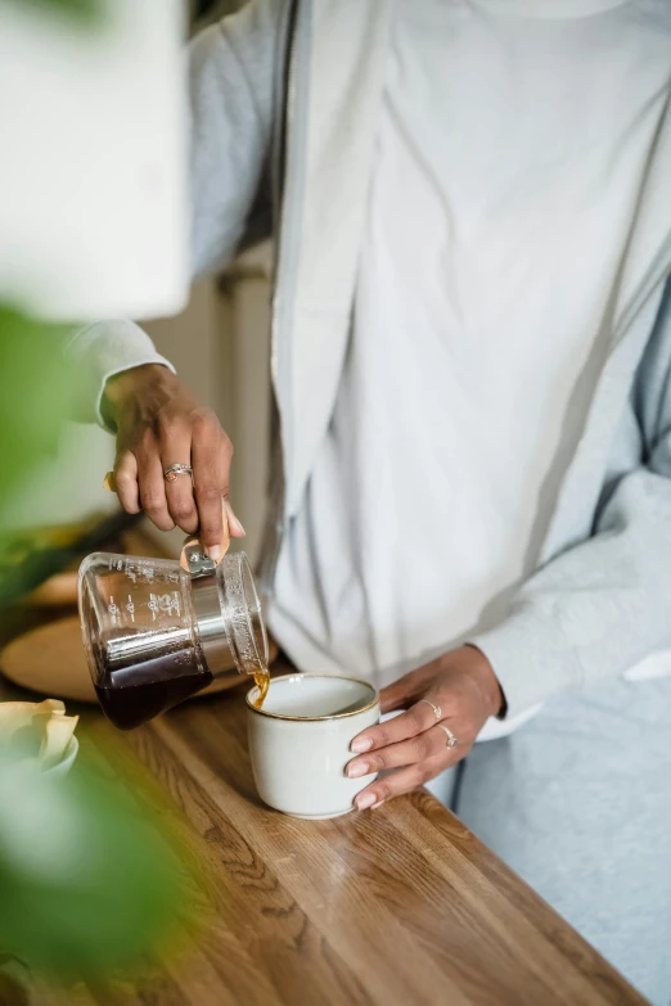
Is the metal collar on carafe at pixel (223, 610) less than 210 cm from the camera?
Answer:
Yes
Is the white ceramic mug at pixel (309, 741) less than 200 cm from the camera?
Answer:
Yes
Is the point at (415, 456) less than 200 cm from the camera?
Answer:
Yes
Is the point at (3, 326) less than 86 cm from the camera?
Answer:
Yes
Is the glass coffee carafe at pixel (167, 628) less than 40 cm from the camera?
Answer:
No
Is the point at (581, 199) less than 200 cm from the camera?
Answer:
Yes
